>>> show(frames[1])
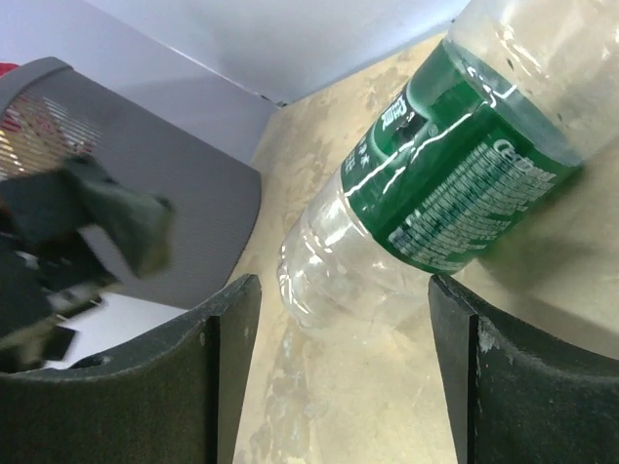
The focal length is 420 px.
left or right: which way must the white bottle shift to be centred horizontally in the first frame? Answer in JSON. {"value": "left"}
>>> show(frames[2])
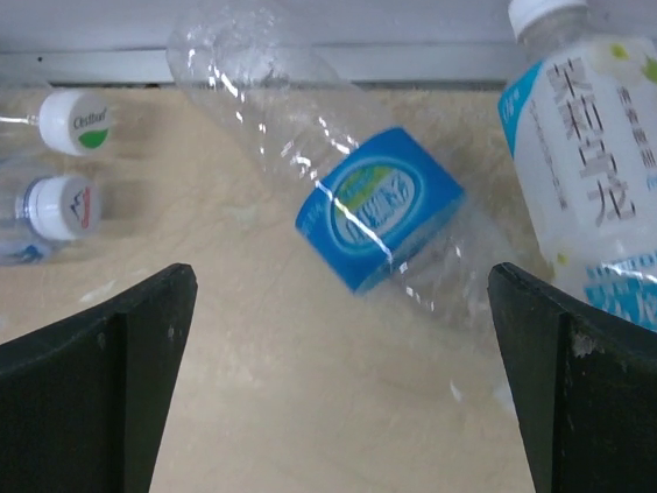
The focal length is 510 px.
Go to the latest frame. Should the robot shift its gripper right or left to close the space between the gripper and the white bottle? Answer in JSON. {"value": "right"}
